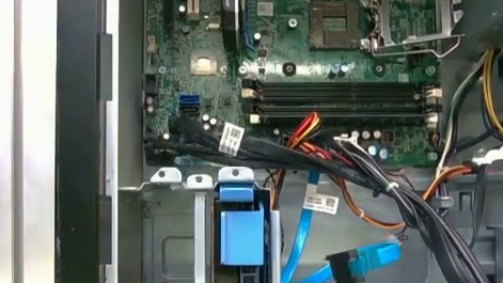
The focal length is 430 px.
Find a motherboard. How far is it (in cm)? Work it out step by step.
Location: (283, 19)
Opposite edges: (147, 39), (440, 43)
Apparent span = sqrt((440 - 147)^2 + (43 - 39)^2) = 293 px
Actual span ≈ 23.7 cm
Depth = focal length * actual span / apparent span = 430 * 23.7 / 293 = 34.8 cm
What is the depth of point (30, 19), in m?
0.372
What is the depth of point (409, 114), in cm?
31.9
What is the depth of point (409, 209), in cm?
27.9
